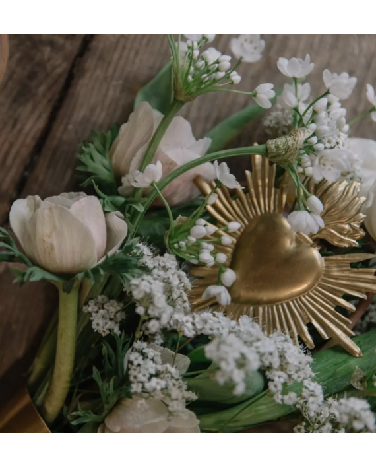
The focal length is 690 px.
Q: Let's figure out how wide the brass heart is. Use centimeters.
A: 4.1
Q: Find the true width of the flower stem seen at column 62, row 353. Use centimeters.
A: 0.7
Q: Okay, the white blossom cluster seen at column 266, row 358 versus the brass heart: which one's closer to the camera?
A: white blossom cluster
